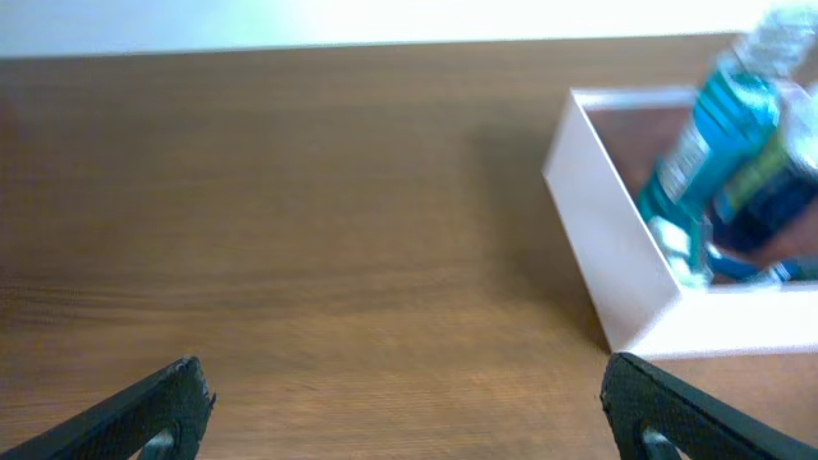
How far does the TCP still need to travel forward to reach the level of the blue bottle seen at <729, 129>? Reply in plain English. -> Along the gripper's pointing direction, the blue bottle seen at <729, 129> lies ahead of the fingertips by 20.5 cm.
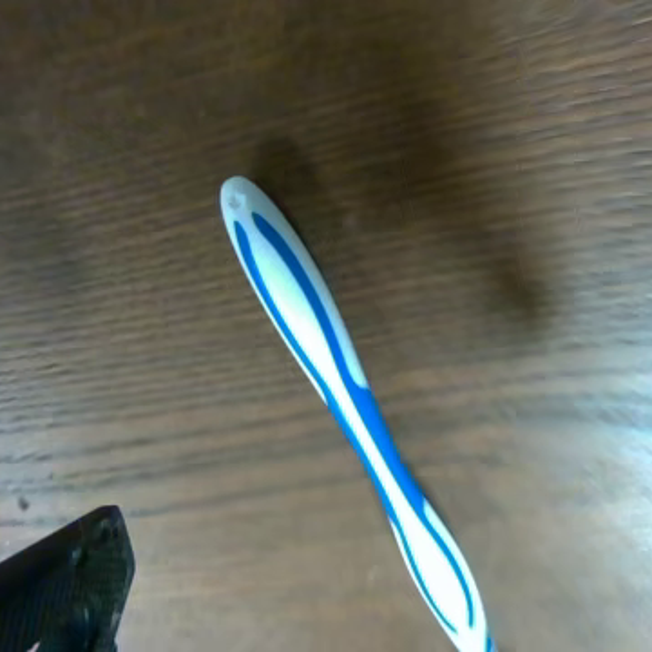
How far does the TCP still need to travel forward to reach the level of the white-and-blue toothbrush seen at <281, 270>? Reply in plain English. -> Along the gripper's pointing direction, the white-and-blue toothbrush seen at <281, 270> lies ahead of the fingertips by 3.9 cm.
